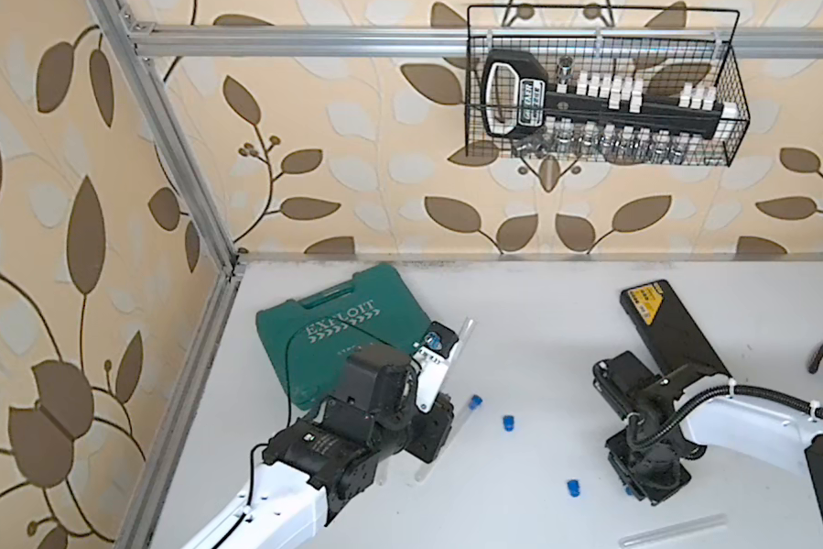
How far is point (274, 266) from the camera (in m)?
1.230
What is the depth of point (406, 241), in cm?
124.1
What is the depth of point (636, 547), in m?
0.897
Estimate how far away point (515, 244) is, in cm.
124.3
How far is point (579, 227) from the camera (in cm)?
121.4
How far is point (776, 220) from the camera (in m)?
1.195
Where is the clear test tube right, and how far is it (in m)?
(719, 518), 0.925 m
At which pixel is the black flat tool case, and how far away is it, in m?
(665, 329), 1.100 m
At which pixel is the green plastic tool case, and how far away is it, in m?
(311, 345), 1.050 m
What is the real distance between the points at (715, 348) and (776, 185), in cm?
30.2
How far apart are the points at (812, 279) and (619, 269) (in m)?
0.341
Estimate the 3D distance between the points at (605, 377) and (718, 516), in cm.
29.2
